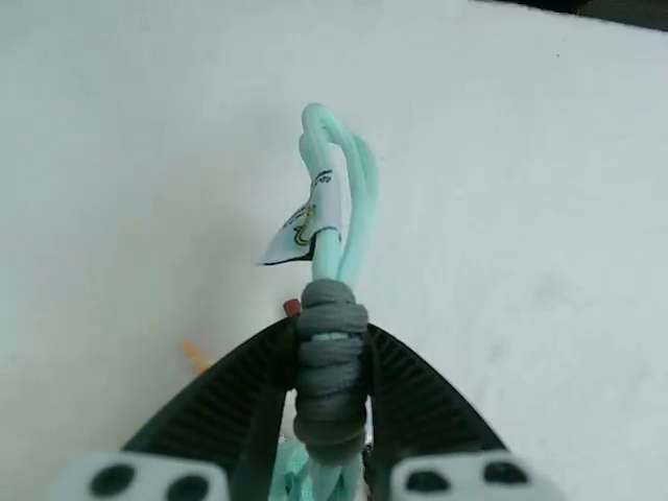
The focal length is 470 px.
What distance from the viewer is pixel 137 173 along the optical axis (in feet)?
0.939

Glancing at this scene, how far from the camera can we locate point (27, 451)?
0.843 ft

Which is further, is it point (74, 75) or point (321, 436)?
point (74, 75)

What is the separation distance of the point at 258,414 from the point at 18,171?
0.280m

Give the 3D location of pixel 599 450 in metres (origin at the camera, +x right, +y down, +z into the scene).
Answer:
(0.135, 0.105, 0.249)

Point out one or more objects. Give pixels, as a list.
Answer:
- teal cord [361,198]

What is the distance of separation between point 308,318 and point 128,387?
0.189 metres

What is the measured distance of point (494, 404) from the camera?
10.06 inches

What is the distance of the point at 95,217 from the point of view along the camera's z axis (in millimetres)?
282

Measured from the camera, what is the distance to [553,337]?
0.261 m

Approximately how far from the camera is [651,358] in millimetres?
257

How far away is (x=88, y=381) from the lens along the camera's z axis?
0.264m

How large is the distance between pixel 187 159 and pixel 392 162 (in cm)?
12.5

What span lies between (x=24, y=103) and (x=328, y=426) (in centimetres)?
30.1

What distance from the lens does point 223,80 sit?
295 mm

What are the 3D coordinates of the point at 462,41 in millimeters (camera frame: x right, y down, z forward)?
(74, -131, 295)

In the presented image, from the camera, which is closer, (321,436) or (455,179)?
(321,436)
